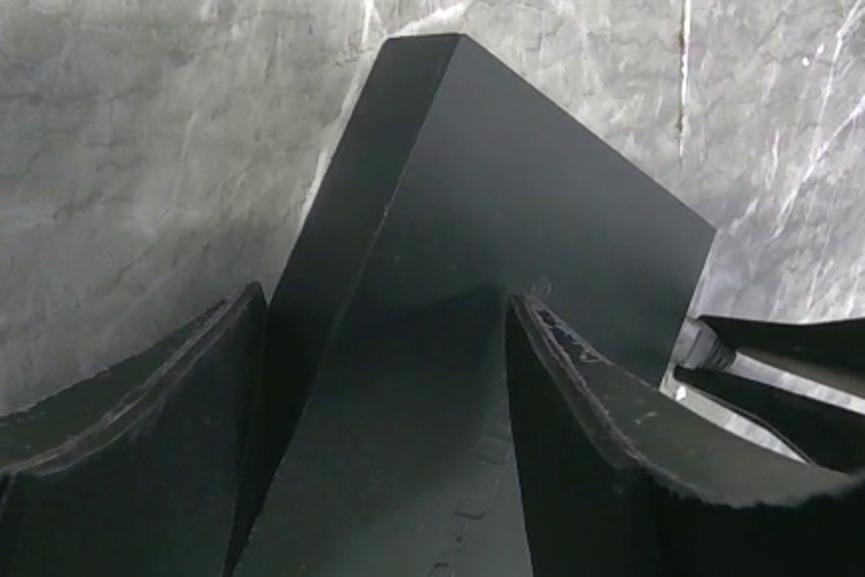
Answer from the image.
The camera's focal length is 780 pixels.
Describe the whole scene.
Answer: A dark, flat-sided object with straight edges stands out against a grey, streaked and scratched surface. Dark curved gripper jaws reach in from the bottom, and two thin dark prongs meet a small silvery piece at the right.
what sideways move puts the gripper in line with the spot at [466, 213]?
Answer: Right by 1.6 cm
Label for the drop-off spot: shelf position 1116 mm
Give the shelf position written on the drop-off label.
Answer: 1116 mm
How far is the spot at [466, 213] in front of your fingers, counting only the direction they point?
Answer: 1.6 cm
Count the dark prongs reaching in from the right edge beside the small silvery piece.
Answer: Two prongs
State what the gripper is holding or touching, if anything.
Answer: The gripper's jaws are around a dark, flat-sided block-like object.
